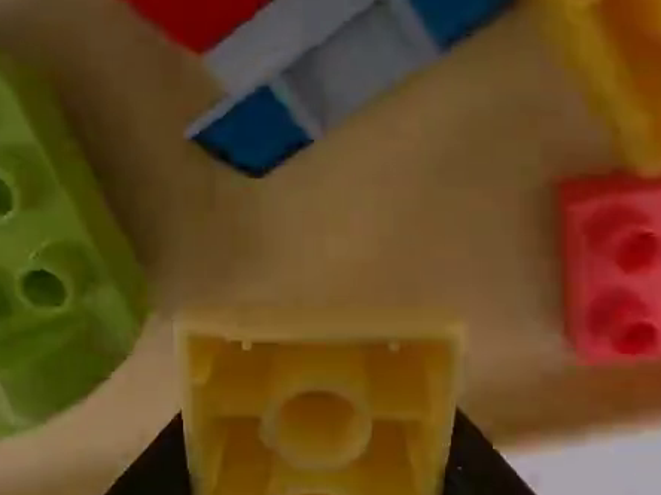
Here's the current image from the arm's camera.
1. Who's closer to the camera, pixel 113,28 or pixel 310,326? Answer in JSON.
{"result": "pixel 310,326"}
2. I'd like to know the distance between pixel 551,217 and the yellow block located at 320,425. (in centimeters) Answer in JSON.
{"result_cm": 5.4}
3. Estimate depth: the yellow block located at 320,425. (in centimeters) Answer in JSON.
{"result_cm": 7.3}
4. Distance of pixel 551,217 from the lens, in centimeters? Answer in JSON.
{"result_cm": 10.0}
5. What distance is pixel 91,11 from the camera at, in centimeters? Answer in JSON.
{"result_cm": 9.0}
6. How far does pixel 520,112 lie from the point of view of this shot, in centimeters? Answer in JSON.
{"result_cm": 9.2}
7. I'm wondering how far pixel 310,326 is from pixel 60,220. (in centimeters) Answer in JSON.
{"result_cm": 4.4}
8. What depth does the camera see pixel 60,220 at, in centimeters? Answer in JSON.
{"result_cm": 8.5}
